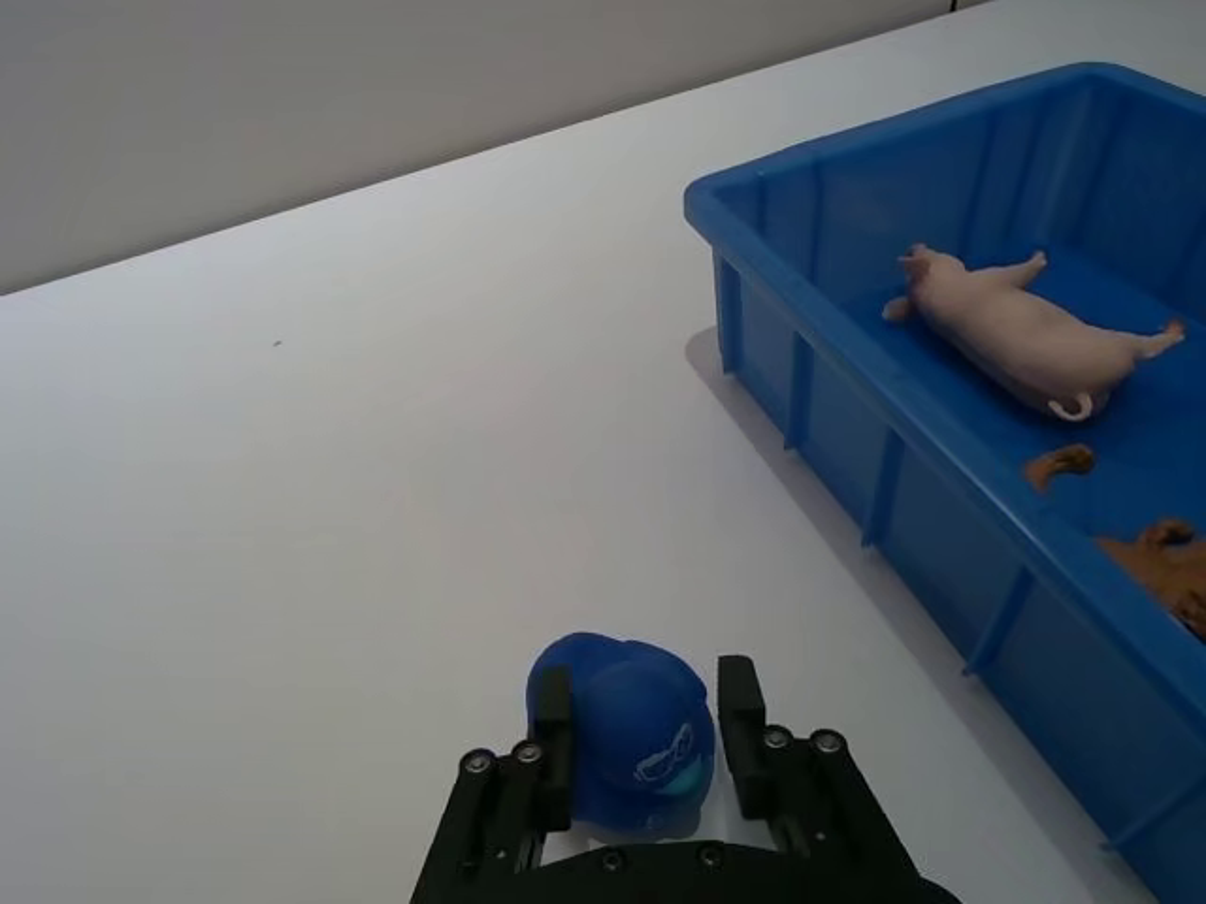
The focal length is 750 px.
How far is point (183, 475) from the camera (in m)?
0.268
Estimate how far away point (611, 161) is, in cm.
41.4
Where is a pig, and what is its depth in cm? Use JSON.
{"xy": [1061, 366], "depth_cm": 22.2}
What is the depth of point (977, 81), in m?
0.440
